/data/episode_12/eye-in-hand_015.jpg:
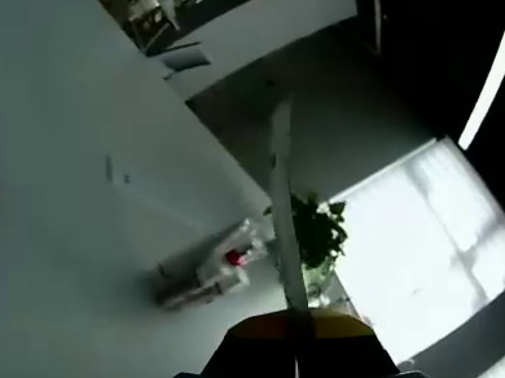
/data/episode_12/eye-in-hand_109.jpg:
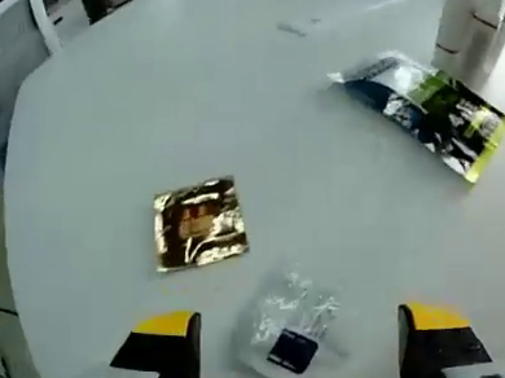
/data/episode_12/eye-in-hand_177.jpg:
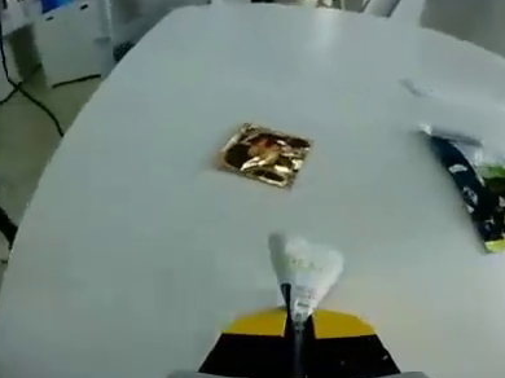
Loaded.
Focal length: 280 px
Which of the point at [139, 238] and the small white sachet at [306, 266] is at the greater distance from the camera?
the point at [139, 238]
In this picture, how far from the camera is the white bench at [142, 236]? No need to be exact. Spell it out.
seventeen centimetres
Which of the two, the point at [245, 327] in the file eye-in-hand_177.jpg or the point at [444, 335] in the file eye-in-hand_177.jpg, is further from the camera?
the point at [444, 335] in the file eye-in-hand_177.jpg
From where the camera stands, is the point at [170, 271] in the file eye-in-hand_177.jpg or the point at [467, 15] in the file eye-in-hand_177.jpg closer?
the point at [170, 271] in the file eye-in-hand_177.jpg
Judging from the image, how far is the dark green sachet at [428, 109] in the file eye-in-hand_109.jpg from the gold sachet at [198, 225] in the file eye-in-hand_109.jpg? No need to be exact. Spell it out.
twenty-one centimetres
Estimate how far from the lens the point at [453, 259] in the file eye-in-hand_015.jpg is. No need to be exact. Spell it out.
two hundred four centimetres
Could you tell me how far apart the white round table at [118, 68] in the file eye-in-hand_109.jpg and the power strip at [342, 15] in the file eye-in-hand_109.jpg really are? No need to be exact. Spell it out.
thirty-three centimetres
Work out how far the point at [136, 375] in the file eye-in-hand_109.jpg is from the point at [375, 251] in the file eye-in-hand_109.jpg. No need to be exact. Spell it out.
fourteen centimetres
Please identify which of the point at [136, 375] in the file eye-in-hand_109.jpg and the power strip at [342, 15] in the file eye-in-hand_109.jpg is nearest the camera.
the point at [136, 375] in the file eye-in-hand_109.jpg
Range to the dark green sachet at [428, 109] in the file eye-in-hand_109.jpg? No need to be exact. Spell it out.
twenty centimetres
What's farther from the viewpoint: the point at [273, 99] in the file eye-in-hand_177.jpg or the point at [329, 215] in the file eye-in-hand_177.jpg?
the point at [273, 99] in the file eye-in-hand_177.jpg
